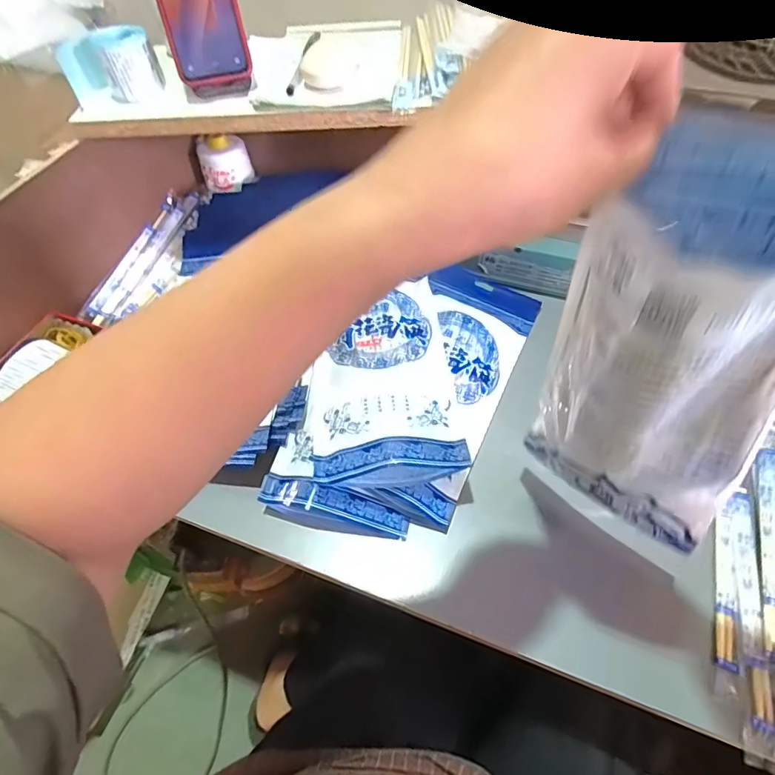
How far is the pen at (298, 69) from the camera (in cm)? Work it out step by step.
Opposite edges: (317, 30), (288, 96)
Actual span across the view ≈ 8.5 cm
Span in pixels = sqrt((317 - 288)^2 + (96 - 30)^2) = 72 px
Focal length ≈ 470 px
Depth = focal length * actual span / span in pixels = 470 * 8.5 / 72 = 55.5 cm
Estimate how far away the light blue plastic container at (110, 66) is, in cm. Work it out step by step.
Opposite edges: (58, 65), (159, 65)
Actual span across the view ≈ 11.2 cm
Span in pixels = 159 - 58 = 101 px
Depth = focal length * actual span / span in pixels = 470 * 11.2 / 101 = 52.1 cm
